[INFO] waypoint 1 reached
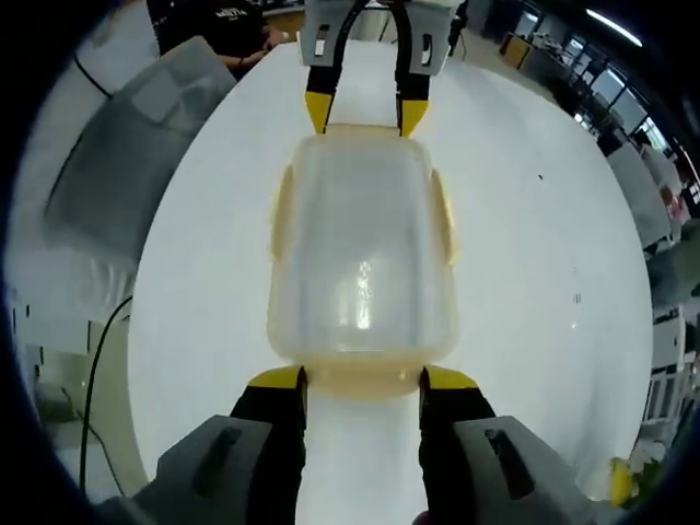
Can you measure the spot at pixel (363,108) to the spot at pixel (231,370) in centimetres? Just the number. 37.9
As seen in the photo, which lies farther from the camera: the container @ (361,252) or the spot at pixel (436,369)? container @ (361,252)
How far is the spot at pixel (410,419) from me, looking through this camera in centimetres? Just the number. 17.5
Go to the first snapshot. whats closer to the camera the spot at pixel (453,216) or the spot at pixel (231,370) spot at pixel (231,370)
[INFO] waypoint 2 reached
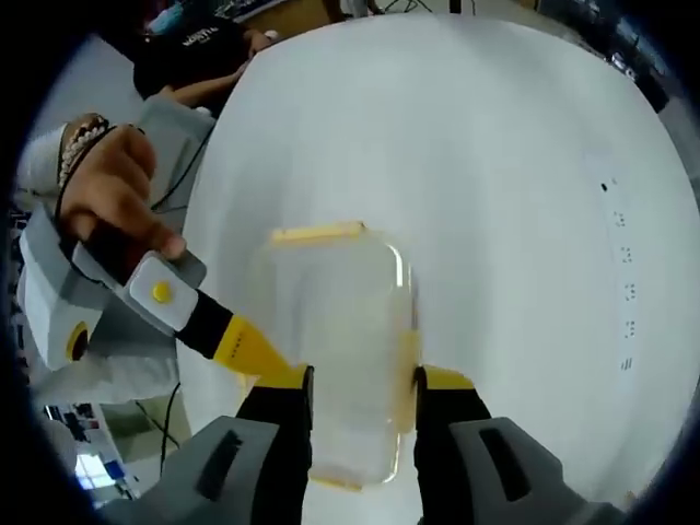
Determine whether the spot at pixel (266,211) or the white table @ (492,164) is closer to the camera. white table @ (492,164)
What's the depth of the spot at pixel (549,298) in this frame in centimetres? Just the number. 15.6
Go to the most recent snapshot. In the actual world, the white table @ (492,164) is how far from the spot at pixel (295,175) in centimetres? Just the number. 21.1
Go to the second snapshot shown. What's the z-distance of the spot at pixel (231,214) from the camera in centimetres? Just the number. 25.8
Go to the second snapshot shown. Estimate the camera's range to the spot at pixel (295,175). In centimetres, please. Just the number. 24.1
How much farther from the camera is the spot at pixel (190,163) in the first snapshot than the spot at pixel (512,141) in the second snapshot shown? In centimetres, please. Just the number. 6.4
